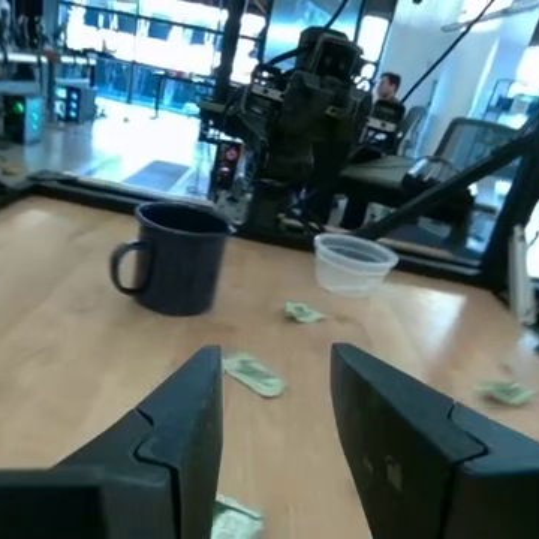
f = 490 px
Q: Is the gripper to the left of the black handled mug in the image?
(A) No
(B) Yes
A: A
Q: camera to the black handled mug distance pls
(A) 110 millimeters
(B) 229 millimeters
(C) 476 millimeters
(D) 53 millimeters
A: C
